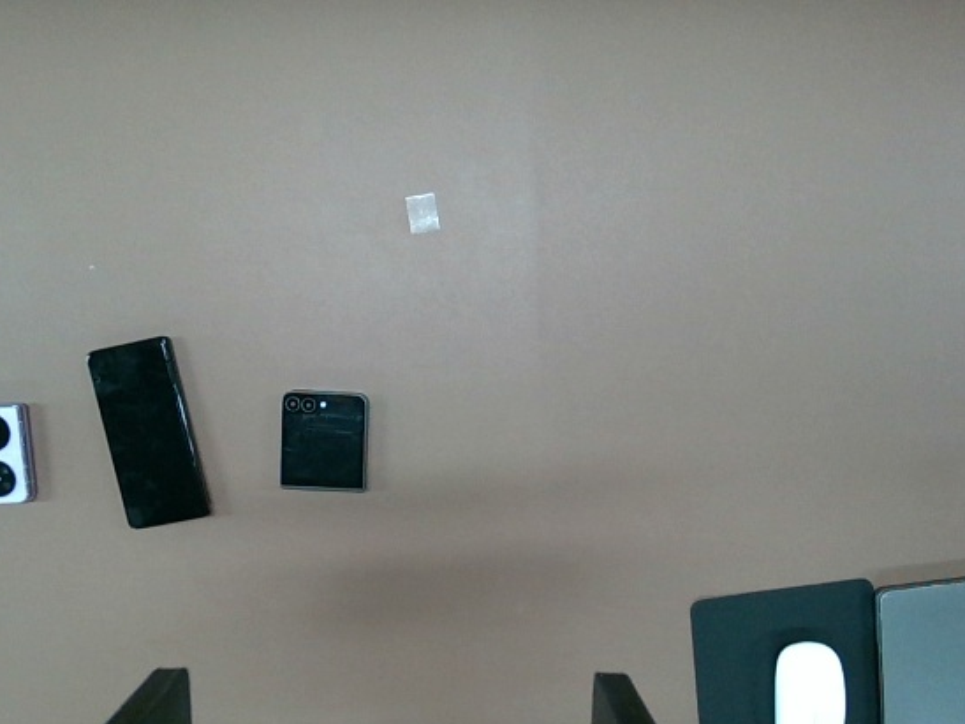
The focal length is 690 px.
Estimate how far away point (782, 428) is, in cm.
57.8
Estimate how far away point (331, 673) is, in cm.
61.5
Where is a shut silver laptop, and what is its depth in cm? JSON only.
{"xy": [939, 686], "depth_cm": 59.8}
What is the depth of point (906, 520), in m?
0.588
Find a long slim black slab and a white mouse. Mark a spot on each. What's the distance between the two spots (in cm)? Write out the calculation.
Long slim black slab: at (148, 434), depth ≈ 57.7 cm
White mouse: at (809, 700), depth ≈ 59.6 cm
Offset in the image plane ≈ 61.9 cm
Depth offset = 59.6 - 57.7 = 1.9 cm
Distance = sqrt(offset in the image plane^2 + depth offset^2) = sqrt(61.9^2 + 1.9^2) = 61.9 cm
